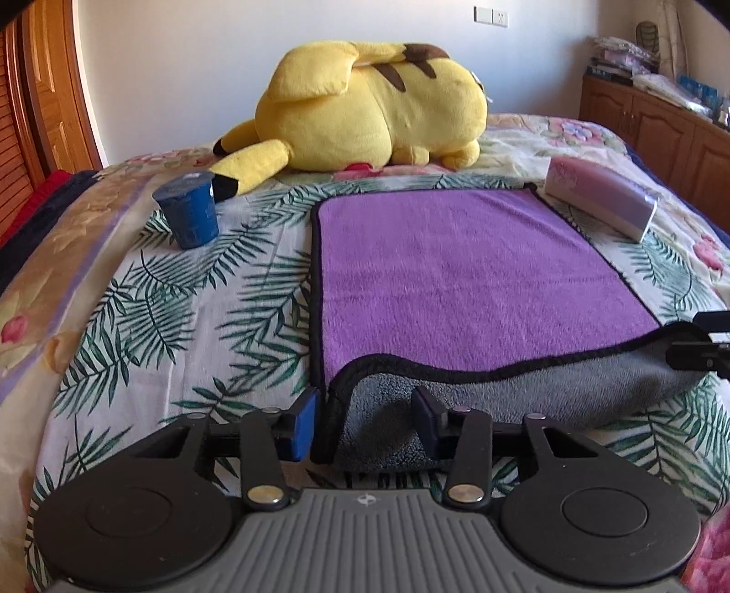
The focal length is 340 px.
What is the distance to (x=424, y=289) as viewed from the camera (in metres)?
0.247

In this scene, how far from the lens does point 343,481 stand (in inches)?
5.95

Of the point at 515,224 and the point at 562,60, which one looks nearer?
the point at 515,224

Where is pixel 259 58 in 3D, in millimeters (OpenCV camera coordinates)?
(-459, -1079, 1066)

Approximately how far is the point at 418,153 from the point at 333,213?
0.247m

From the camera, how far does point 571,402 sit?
0.520 ft

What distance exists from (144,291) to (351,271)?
193 millimetres

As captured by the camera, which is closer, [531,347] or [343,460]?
[343,460]

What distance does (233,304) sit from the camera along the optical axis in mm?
245

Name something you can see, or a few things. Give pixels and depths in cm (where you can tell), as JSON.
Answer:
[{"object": "yellow plush toy", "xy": [365, 105], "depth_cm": 43.4}, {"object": "blue cup", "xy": [190, 215], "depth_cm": 28.6}, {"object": "purple towel", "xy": [461, 274], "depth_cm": 25.9}, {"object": "grey band", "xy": [525, 392]}, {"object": "tissue pack", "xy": [602, 201], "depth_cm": 33.2}, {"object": "bedspread", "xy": [192, 319], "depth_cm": 23.4}]

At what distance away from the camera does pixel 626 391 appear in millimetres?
159

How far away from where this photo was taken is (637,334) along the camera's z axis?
207mm

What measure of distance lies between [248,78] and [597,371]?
1.554 m

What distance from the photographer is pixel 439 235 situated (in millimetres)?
303

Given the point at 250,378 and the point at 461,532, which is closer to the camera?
the point at 461,532

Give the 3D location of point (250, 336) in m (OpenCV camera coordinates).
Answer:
(-0.081, 0.014, 0.221)

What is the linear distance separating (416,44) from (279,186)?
0.328 metres

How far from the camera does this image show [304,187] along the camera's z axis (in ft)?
1.311
